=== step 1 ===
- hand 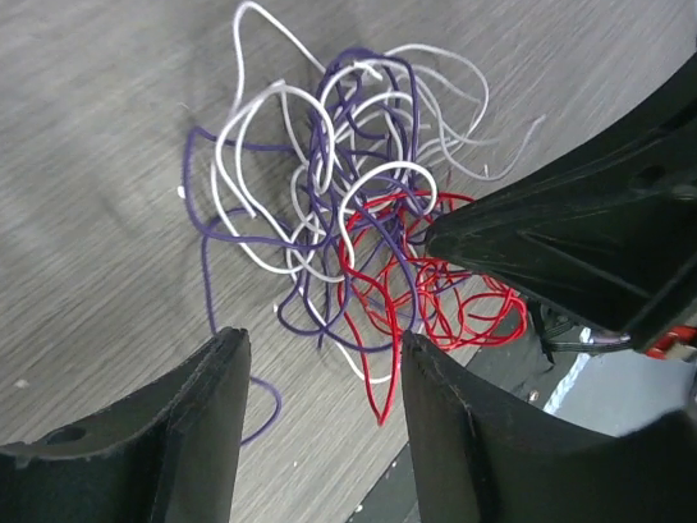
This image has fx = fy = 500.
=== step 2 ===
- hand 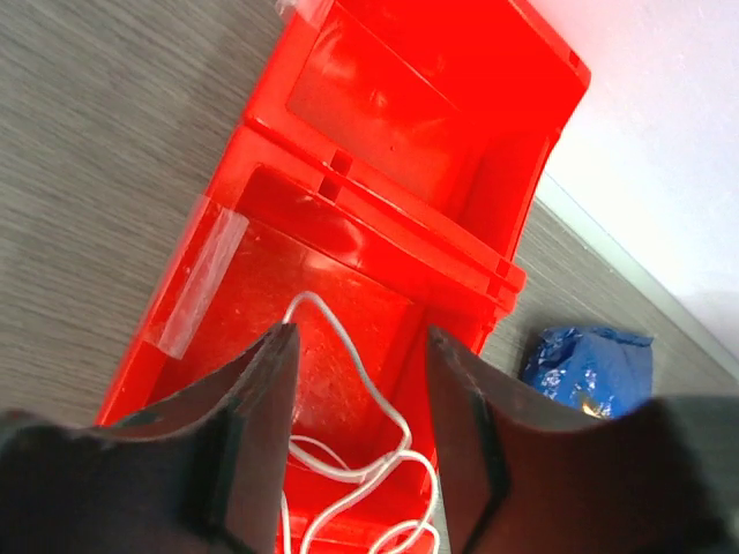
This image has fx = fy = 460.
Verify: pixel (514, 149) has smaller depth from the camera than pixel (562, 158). yep
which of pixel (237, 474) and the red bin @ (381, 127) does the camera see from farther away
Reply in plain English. I think the red bin @ (381, 127).
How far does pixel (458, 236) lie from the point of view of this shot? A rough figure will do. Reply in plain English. About 18 cm from the camera.
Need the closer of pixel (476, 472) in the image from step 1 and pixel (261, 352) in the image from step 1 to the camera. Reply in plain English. Pixel (476, 472) in the image from step 1 is nearer the lens.
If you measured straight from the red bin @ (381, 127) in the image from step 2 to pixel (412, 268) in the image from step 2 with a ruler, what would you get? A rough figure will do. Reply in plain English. roughly 10 cm
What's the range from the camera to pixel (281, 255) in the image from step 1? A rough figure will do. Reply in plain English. Maybe 21 cm.
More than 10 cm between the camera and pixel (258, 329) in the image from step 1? yep
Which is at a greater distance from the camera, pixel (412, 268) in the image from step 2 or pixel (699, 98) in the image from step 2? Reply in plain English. Pixel (699, 98) in the image from step 2 is the more distant one.
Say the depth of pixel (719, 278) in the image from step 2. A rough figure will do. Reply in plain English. It's 40 cm away.
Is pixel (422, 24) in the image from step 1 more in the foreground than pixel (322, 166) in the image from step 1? nope
